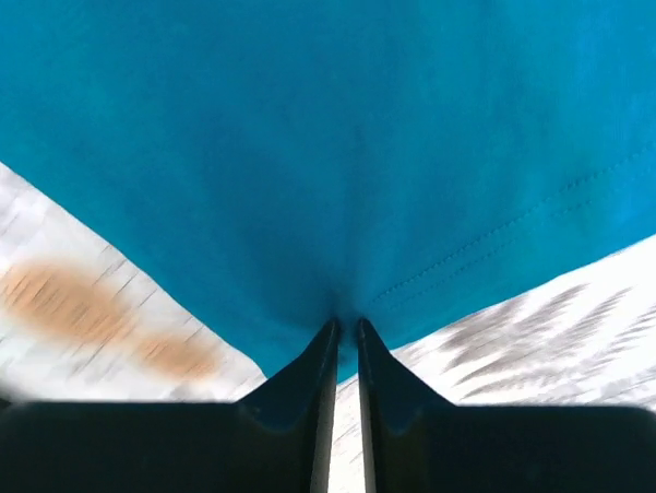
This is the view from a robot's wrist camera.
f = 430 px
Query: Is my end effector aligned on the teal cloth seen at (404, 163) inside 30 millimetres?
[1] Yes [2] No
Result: [2]
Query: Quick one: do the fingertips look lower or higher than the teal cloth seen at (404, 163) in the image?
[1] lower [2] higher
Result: [1]
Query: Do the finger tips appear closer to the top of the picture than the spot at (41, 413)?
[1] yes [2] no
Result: [1]
